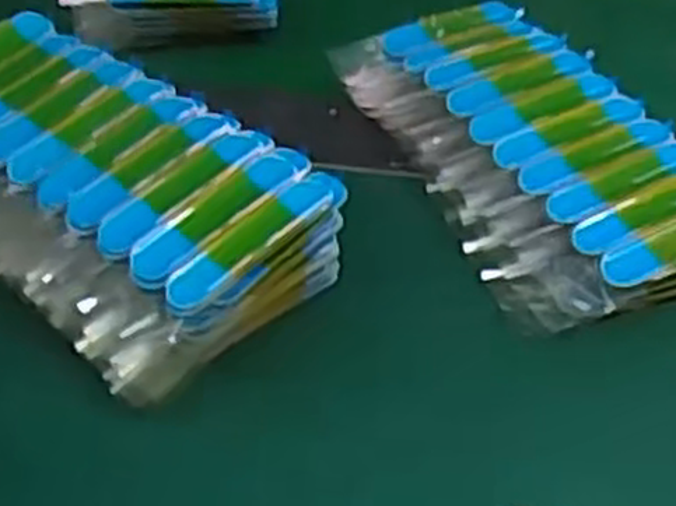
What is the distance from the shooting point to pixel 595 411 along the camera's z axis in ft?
1.100

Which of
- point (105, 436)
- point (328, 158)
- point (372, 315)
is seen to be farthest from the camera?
point (328, 158)

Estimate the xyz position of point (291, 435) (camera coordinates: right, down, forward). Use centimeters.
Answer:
(-1.4, 5.4, 32.6)

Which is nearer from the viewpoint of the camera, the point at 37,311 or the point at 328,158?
the point at 37,311

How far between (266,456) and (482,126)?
5.77 inches

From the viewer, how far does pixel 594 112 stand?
39.8cm

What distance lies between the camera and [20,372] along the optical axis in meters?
0.327

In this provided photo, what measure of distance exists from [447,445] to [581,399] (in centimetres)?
4.6

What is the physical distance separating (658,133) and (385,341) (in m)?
0.128

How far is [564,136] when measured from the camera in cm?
38.9

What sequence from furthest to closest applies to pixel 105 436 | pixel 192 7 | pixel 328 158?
1. pixel 192 7
2. pixel 328 158
3. pixel 105 436

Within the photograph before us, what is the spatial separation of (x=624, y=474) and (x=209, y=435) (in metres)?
0.122

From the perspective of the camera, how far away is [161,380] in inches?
12.69

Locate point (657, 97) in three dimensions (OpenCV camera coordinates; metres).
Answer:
(0.449, -0.220, 1.525)

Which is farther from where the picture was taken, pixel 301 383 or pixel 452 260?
pixel 452 260

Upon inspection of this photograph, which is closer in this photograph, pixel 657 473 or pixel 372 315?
pixel 657 473

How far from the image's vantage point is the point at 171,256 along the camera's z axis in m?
0.327

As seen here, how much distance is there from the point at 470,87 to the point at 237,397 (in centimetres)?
15.0

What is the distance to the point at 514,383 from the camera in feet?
1.108

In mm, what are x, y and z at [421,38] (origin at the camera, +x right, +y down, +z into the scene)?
(34, -86, 434)

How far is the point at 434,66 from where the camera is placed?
41.7cm

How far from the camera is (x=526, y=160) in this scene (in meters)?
0.381

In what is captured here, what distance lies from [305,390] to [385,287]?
0.050 metres
